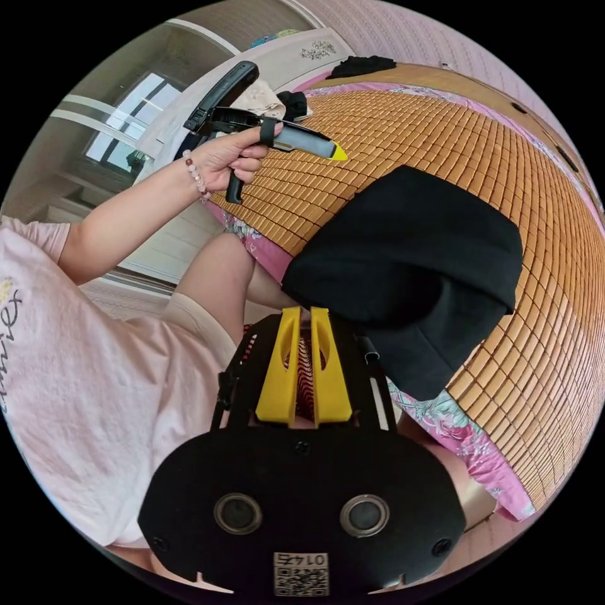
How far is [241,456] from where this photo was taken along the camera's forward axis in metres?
0.040

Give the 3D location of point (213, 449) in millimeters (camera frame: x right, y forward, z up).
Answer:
(-29, 41, -43)

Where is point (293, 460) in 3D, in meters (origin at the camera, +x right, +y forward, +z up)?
(-0.003, 0.041, -0.043)

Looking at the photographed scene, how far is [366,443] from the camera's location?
0.144 feet

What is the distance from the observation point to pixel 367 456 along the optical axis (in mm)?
40

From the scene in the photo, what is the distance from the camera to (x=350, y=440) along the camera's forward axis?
0.045m

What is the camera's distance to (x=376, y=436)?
4.6cm

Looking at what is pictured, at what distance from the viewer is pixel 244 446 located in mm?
43

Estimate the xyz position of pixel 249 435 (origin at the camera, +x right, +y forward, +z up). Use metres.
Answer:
(-0.018, 0.047, -0.040)

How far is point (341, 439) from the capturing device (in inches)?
1.80

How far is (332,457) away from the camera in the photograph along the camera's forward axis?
4.1 cm

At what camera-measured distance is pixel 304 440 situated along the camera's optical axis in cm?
4.6
